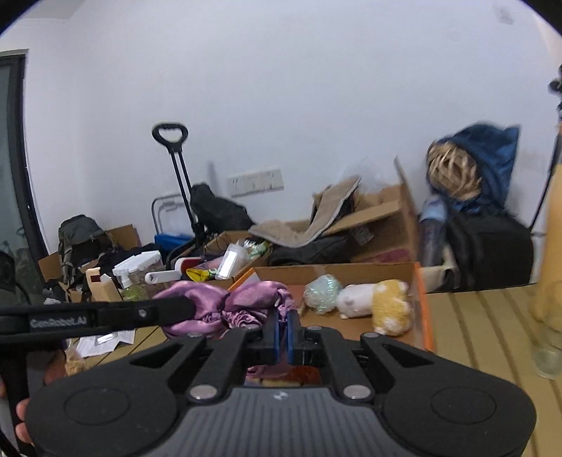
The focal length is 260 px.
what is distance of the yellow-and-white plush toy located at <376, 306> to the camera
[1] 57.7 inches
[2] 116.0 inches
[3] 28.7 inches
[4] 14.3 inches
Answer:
4
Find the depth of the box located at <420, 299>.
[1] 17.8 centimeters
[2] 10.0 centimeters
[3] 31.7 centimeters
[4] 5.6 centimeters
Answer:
3
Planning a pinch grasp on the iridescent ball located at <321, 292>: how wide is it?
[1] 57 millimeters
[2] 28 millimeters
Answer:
1
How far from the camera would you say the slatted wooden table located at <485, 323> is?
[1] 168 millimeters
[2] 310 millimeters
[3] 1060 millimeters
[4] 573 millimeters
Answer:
2
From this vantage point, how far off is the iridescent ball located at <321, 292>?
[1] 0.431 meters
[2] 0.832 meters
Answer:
1
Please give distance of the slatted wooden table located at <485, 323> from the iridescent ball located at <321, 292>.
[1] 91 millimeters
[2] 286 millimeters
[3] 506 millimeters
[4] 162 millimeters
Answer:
2
